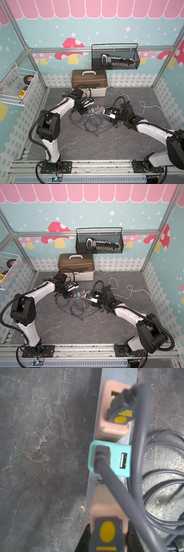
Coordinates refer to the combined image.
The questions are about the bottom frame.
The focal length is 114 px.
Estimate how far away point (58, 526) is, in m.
0.17
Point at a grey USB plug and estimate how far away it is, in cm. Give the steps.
Location: (106, 544)
Opposite edges: (88, 544), (125, 544)
Apparent size = 125 − 88 = 37 px
True size ≈ 2.0 cm
Depth = focal length × true size / apparent size = 114 × 2.0 / 37 = 6.2 cm
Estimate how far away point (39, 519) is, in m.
0.16
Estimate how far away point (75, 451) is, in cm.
16.4
